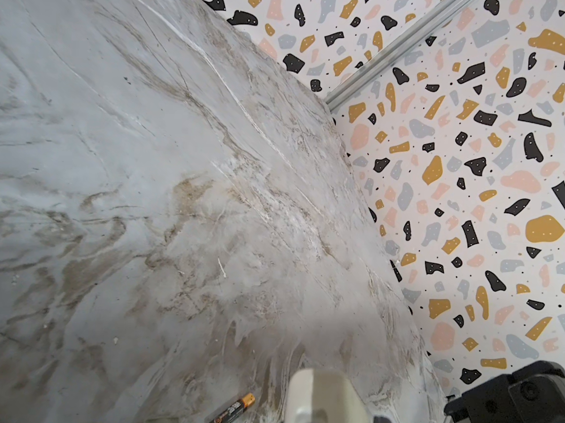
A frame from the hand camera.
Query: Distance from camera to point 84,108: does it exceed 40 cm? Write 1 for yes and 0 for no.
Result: 0
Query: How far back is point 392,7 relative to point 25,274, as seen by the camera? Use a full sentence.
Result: The offset in depth of point 392,7 relative to point 25,274 is 50.1 cm.
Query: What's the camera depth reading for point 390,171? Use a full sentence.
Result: Point 390,171 has a depth from the camera of 78.8 cm.
